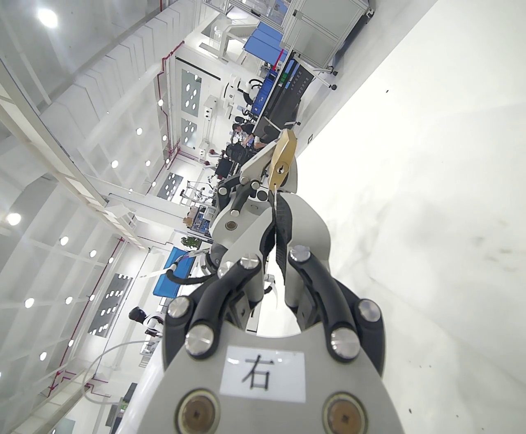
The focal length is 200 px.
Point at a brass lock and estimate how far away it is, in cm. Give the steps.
Pixel: (283, 158)
Opposite edges: (271, 190), (292, 130)
Size in pixels = sqrt((292 - 271)**2 + (190 - 130)**2) = 64 px
True size ~ 5.3 cm
Distance = focal length * true size / size in pixels = 200 * 5.3 / 64 = 16.6 cm
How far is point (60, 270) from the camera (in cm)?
366.8
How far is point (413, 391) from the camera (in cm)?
14.9
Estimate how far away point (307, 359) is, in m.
0.054
